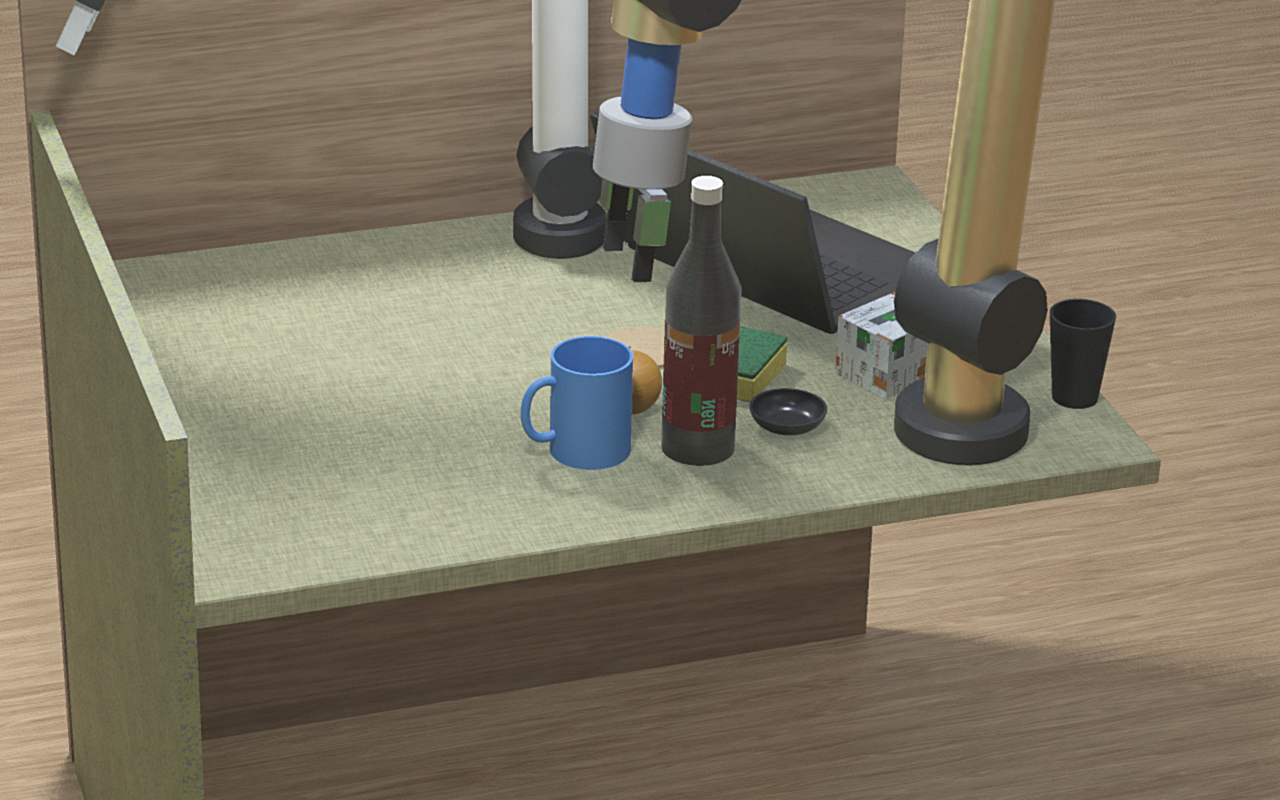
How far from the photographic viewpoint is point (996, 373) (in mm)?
3561

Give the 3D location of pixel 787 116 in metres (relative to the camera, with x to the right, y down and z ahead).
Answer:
(0.175, -0.337, 4.185)

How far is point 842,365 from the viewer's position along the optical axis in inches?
147.73

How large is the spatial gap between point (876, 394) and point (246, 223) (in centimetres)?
78.7

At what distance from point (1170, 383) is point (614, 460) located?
1.819 meters

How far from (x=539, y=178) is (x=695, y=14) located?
905 millimetres

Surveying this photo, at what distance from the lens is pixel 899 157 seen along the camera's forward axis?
5872 mm

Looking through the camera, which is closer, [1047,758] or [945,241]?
[945,241]

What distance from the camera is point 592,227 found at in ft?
13.077

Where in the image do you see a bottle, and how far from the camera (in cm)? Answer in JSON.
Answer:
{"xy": [701, 340], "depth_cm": 351.8}

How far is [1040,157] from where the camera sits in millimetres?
5885

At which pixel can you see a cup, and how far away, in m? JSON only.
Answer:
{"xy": [1079, 350], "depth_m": 3.667}

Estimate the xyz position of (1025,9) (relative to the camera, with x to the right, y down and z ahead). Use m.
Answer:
(0.373, -0.378, 3.406)

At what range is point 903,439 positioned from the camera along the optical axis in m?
3.626

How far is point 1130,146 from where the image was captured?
19.458 feet

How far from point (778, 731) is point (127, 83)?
3.846 ft

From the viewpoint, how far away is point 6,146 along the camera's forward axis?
5.833m

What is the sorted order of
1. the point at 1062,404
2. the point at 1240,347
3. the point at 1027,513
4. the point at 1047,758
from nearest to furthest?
1. the point at 1062,404
2. the point at 1047,758
3. the point at 1027,513
4. the point at 1240,347
